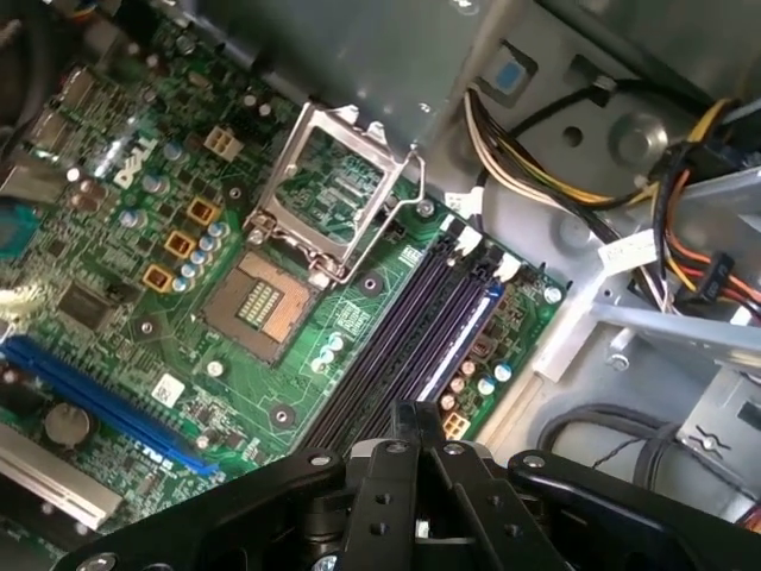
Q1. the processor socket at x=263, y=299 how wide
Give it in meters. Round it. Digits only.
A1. 0.04

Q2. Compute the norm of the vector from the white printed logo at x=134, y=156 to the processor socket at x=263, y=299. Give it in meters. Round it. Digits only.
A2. 0.09

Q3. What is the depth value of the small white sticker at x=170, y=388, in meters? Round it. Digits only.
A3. 0.22

